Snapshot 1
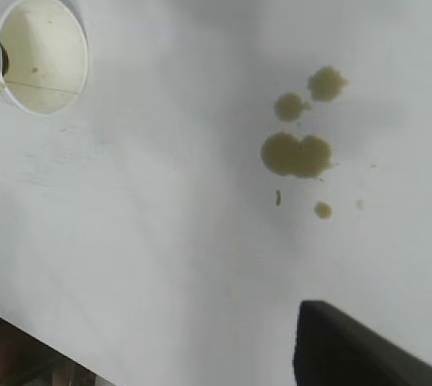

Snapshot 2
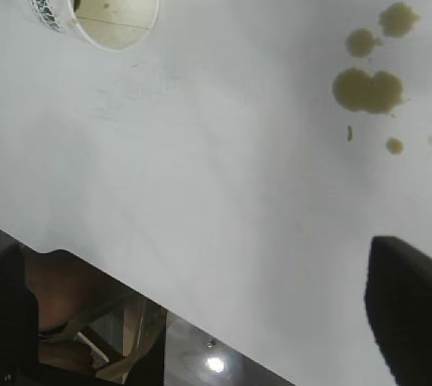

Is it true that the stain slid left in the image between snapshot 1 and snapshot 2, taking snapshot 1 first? No.
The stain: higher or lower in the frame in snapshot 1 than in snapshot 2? Lower.
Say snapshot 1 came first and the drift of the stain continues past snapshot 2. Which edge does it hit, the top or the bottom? The top.
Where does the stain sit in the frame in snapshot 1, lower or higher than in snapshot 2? Lower.
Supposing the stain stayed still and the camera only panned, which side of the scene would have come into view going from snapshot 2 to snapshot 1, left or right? Right.
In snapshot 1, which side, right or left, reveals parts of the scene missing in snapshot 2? Right.
